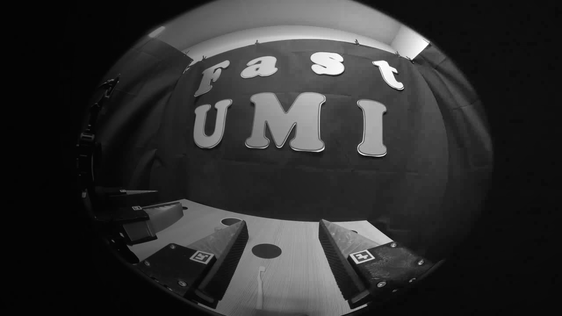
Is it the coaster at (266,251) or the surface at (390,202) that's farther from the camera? the surface at (390,202)
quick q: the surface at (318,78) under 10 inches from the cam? no
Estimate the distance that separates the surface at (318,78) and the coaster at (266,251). 31.6 inches
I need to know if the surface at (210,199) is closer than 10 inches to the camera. no
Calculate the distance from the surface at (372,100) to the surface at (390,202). 21.4 inches
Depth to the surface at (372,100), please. 18.9 inches
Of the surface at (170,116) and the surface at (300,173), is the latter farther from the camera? no
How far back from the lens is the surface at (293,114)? 22.1 inches
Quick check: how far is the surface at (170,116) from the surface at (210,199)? 27.9 inches
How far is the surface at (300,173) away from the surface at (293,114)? 11.2 inches
